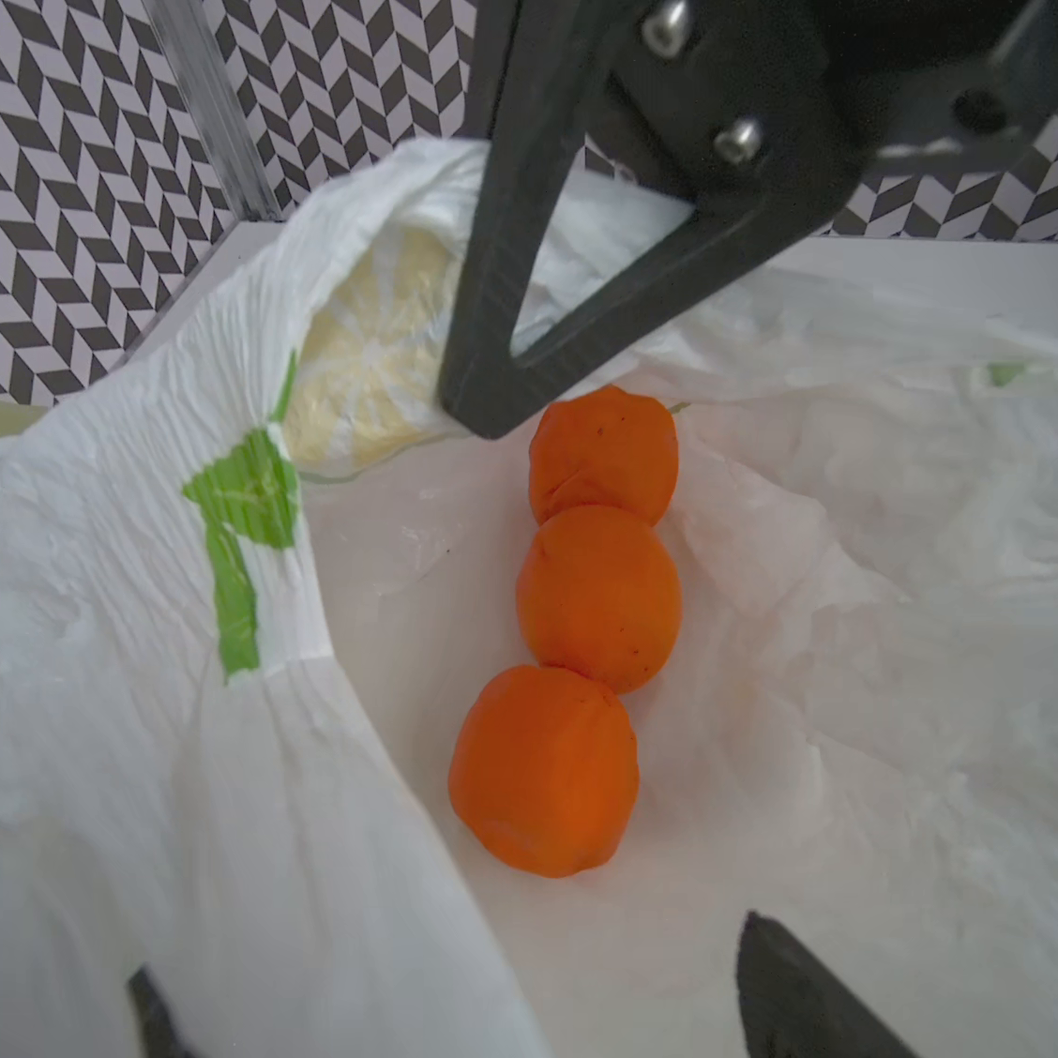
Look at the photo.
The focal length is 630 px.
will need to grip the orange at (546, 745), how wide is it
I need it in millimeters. 67 mm
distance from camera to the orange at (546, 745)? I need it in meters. 0.222 m
